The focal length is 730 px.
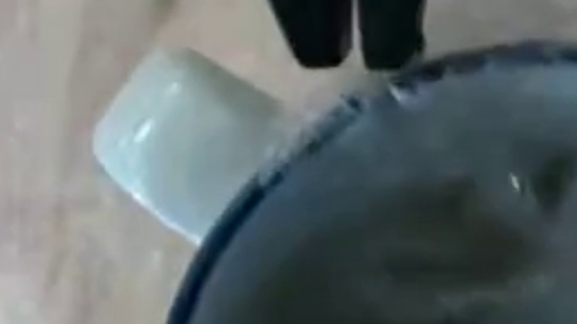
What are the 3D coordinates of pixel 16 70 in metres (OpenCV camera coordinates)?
(-0.064, -0.022, 0.195)

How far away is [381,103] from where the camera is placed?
7.8 cm

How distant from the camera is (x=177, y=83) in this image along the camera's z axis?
98mm

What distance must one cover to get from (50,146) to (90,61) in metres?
0.02

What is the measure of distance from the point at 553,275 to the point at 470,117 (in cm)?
2.1

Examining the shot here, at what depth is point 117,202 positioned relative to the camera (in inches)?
7.29

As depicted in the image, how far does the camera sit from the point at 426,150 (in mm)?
81

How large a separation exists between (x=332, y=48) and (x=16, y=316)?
0.14 m

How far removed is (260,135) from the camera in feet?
0.32

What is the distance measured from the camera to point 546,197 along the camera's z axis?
0.08 metres

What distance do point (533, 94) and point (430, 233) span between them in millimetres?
20

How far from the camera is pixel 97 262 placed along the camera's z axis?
185mm

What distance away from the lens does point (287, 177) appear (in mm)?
81

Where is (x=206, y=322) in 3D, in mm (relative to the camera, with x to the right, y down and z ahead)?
(-9, 18, 84)

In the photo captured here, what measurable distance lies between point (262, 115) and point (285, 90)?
0.263ft

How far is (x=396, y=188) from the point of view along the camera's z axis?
0.08 m

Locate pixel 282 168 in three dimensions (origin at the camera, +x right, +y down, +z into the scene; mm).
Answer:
(0, 1, 80)
